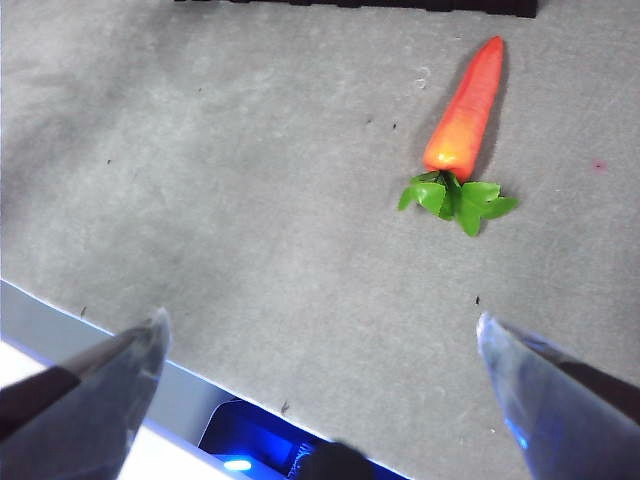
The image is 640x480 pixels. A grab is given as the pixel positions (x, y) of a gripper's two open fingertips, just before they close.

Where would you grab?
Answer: [[433, 119], [500, 136]]

